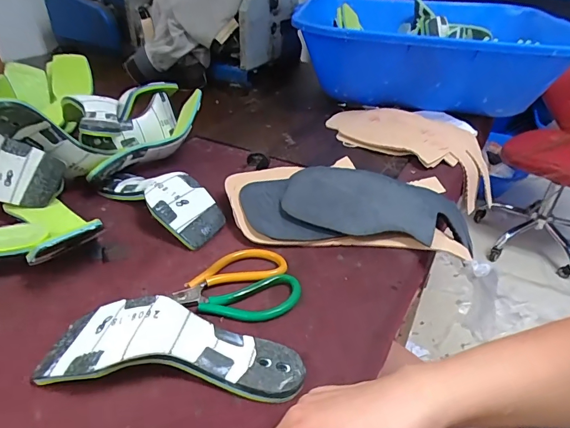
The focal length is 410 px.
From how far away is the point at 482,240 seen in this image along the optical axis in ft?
5.232

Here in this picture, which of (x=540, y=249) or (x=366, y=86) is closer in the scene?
(x=366, y=86)

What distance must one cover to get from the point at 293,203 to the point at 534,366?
0.320m

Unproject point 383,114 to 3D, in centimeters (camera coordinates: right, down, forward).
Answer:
(19.3, -19.5, 79.6)

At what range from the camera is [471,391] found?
26.1 cm

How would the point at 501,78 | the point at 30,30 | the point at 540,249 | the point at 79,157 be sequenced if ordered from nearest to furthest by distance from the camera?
the point at 79,157 < the point at 501,78 < the point at 30,30 < the point at 540,249

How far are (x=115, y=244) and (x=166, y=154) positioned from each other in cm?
19.9

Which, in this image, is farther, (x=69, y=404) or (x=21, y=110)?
(x=21, y=110)

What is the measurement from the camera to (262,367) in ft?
1.148

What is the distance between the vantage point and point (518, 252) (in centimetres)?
153.1

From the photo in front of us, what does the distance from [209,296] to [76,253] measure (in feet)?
0.585

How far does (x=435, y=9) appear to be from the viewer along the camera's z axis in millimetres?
1083

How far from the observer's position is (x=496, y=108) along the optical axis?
0.837 meters

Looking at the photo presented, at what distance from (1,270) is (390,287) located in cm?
43.2

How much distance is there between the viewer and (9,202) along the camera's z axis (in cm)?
51.3

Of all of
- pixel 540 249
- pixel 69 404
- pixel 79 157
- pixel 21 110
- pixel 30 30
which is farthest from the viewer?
pixel 540 249

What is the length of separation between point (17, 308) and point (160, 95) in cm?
40.3

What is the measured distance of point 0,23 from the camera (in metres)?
1.058

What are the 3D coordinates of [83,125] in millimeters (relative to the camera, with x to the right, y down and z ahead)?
(-267, -116, 536)

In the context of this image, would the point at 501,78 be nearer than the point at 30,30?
Yes

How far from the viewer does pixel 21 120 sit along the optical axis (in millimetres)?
480

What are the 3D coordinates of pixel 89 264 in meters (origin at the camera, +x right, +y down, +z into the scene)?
(-0.225, 0.059, 0.467)

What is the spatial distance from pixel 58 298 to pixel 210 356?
19.6 cm
